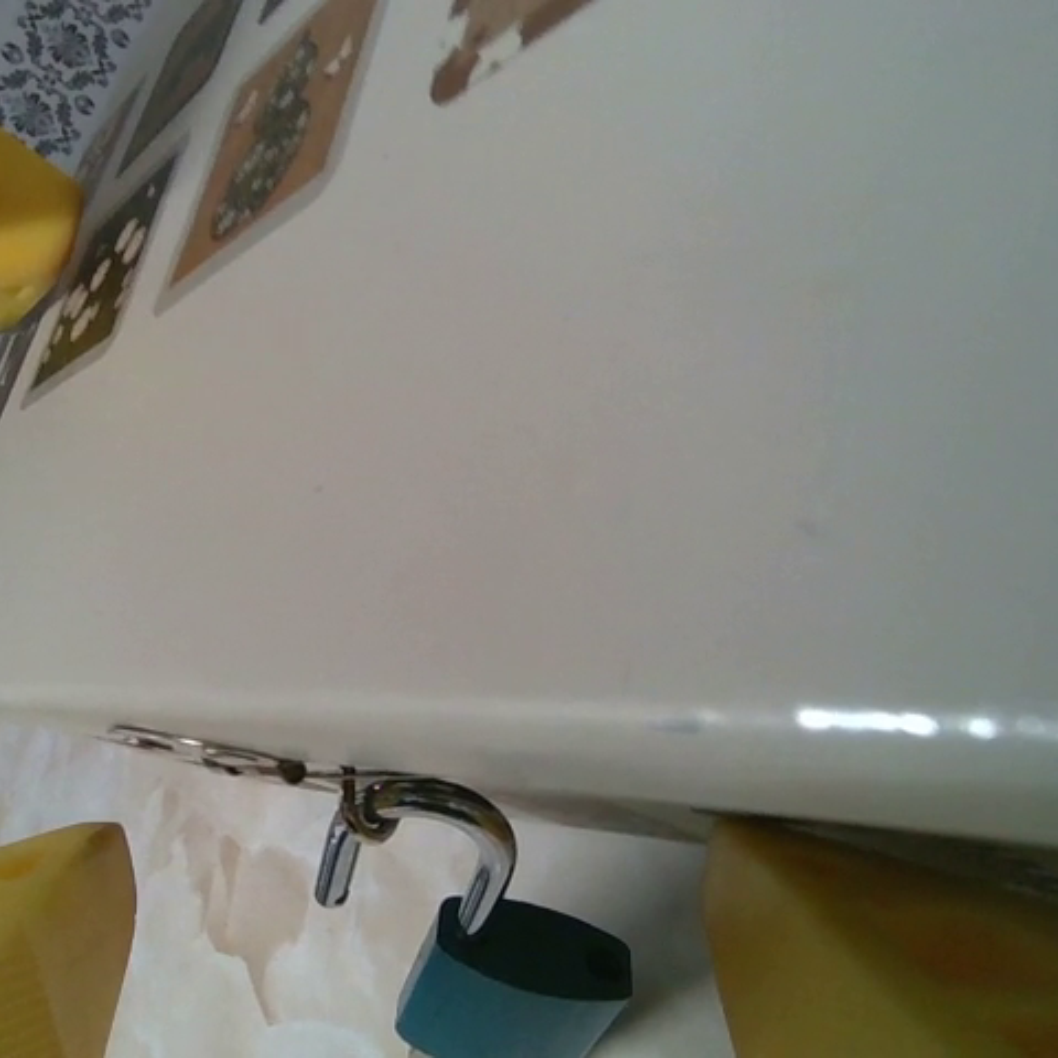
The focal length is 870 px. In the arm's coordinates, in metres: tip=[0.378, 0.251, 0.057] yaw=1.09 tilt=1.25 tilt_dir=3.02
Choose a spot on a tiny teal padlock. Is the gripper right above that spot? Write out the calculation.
Tiny teal padlock: at (516, 988)
Where the gripper would land: (605, 917)
Error right in the image ≈ -0.004 m
Error up in the image ≈ -0.009 m
Image right, in the arm's axes = (cos(yaw), sin(yaw)) = (cos(1.09), sin(1.09)) = (0.462, 0.887)
Image up, in the arm's axes = (-sin(yaw), cos(yaw)) = (-0.887, 0.462)
Move = error right × image right + error up × image up = -0.004 × (0.462, 0.887) + (-0.009) × (-0.887, 0.462) = (0.006, -0.008) m
New position = tip + move = (0.378, 0.251) + (0.006, -0.008) = (0.384, 0.243) m
Distance to move = √(0.006² + (-0.008)²) = 0.010 m
Lined up (within 0.02 m)? 0.010 < 0.02, so yes
